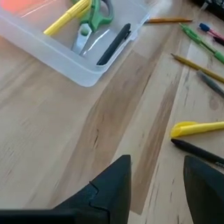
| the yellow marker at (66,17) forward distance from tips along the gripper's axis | 0.217 m |
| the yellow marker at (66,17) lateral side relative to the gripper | Left |
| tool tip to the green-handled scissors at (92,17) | 0.289 m |
